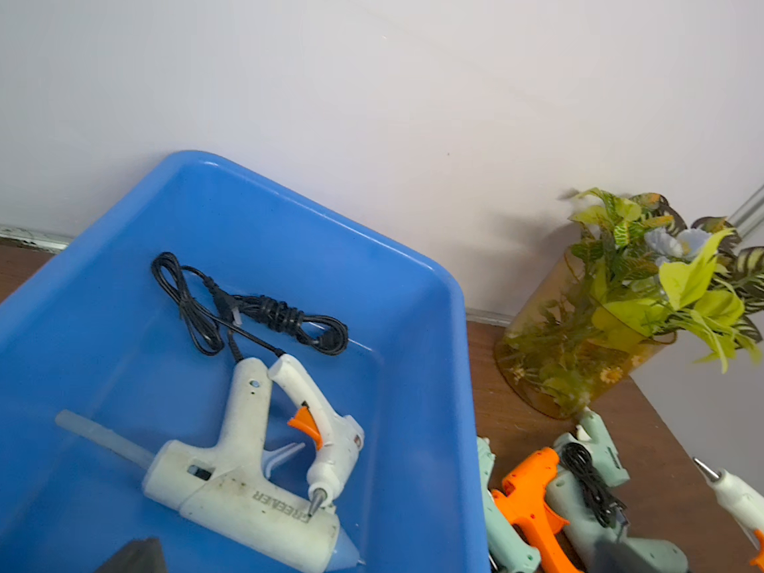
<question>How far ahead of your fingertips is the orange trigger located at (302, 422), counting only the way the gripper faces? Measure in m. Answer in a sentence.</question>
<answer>In the pointing direction, the distance still to close between the jaws and the orange trigger located at (302, 422) is 0.225 m.</answer>
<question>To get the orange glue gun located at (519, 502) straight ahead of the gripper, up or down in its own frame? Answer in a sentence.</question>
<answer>In gripper coordinates, pointing straight at the orange glue gun located at (519, 502) requires the gripper to move down.</answer>
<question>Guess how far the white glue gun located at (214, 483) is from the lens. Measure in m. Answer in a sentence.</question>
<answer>The white glue gun located at (214, 483) lies at roughly 0.306 m from the camera.</answer>
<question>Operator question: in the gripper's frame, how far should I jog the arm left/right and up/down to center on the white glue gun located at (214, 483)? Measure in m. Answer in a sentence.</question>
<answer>Aligning the claw with the white glue gun located at (214, 483) in the gripper frame takes 0.105 m to the left and 0.157 m down.</answer>
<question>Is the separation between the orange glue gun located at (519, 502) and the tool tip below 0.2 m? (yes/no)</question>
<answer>No.</answer>
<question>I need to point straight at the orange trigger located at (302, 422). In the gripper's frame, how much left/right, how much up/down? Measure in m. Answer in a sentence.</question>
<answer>The alignment correction needed for the orange trigger located at (302, 422) in gripper coordinates is 0.054 m to the left and 0.167 m down.</answer>
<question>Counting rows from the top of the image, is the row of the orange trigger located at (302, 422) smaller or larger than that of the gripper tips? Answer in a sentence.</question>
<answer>The row number is smaller for the orange trigger located at (302, 422).</answer>
